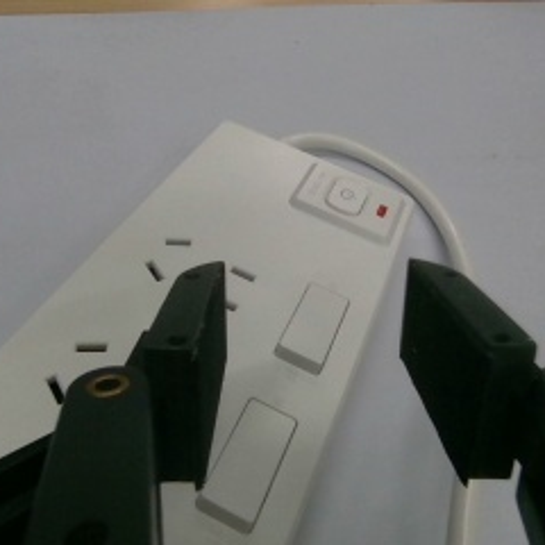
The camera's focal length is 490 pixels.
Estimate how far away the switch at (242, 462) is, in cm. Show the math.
Actual size ~ 1.3 cm
Endpoints: (223, 453), (274, 478)
Size in pixels = sqrt((274 - 223)**2 + (478 - 453)**2) = 57 px
Depth = focal length * actual size / size in pixels = 490 * 1.3 / 57 = 11.2 cm
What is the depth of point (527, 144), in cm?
27.6
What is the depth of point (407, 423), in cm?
15.6
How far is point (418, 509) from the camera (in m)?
0.139
